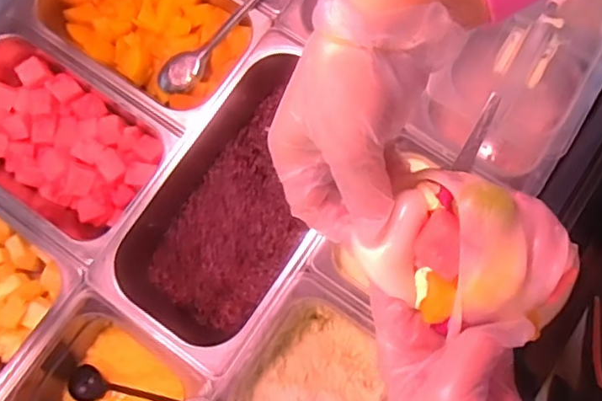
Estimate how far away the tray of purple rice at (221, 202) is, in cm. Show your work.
Opposite edges: (297, 57), (127, 298)
Physical span ≈ 32.5 cm
Span in the image = sqrt((297 - 127)^2 + (298 - 57)^2) = 295 px
Focal length ≈ 560 px
Depth = focal length * physical span / span in the image = 560 * 32.5 / 295 = 61.7 cm
